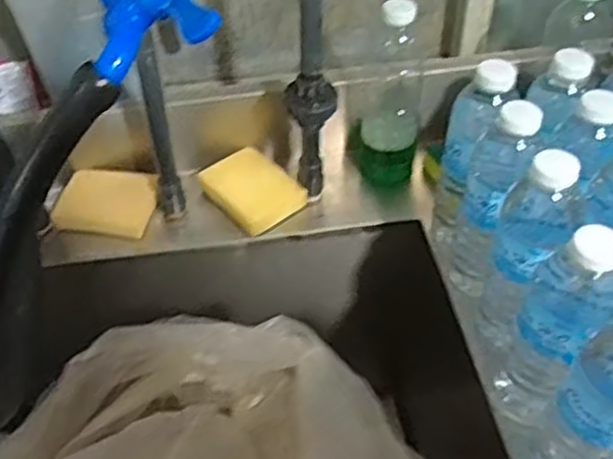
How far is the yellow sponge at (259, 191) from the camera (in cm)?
77.2
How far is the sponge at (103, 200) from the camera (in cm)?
77.2
